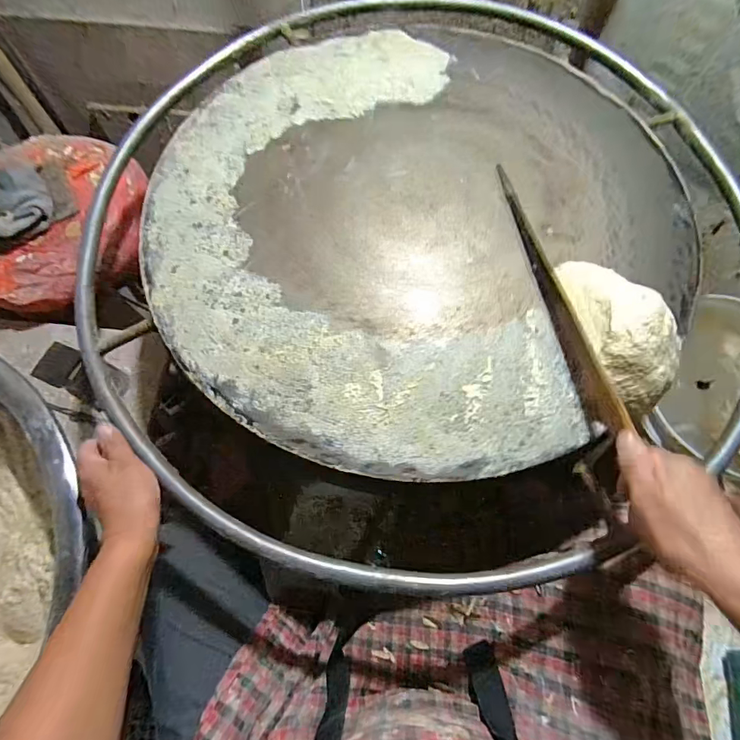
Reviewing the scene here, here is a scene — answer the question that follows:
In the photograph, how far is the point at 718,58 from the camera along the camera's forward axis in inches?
25.52

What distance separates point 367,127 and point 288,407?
14.84 inches

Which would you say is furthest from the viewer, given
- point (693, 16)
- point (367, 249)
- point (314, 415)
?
point (693, 16)

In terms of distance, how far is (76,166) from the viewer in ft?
2.26

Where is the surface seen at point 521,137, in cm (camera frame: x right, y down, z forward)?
(19.2, -29.6, 53.7)

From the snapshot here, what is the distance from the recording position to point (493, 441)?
40.2cm

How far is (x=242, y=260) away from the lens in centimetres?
47.5

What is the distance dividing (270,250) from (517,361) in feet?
0.96

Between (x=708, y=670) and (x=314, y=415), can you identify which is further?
(x=708, y=670)

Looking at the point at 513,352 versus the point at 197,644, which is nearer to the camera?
the point at 513,352

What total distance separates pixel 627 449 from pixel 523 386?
10.8cm

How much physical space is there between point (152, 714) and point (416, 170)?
684mm

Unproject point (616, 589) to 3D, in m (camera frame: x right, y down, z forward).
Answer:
(0.255, 0.227, 0.438)

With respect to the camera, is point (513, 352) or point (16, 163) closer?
point (513, 352)

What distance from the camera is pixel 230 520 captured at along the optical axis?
41.1 cm

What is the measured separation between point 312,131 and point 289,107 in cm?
5.4

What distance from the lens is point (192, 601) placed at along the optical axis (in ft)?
1.73

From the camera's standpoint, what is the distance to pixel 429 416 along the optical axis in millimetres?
411

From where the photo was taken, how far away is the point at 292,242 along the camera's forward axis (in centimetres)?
48.2

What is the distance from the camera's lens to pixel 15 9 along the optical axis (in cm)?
80.7

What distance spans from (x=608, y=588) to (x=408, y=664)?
9.27 inches

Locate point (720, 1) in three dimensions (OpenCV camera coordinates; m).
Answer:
(0.506, -0.532, 0.611)

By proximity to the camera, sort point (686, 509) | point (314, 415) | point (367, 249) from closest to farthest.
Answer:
1. point (686, 509)
2. point (314, 415)
3. point (367, 249)
